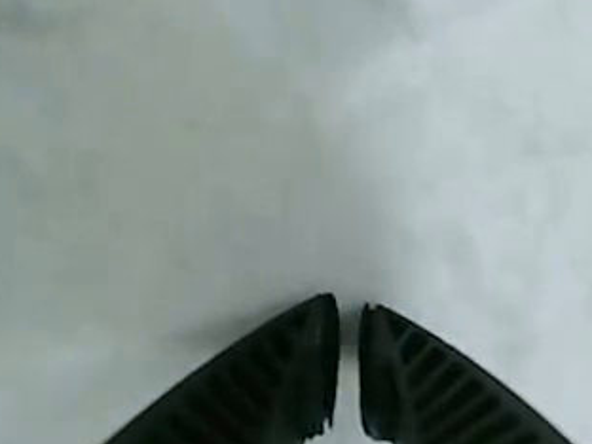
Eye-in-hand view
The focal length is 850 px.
> What's the depth to the surface at (528, 266)? A rough figure will do.
0.14 meters
> What's the depth to the surface at (505, 277)? A rough figure will do.
0.14 meters
> What's the depth to the surface at (325, 298)? A rough figure will do.
0.14 meters
> What's the depth to the surface at (10, 308)? A rough figure will do.
0.15 meters
> What's the depth to the surface at (350, 118)? A rough figure will do.
0.13 meters
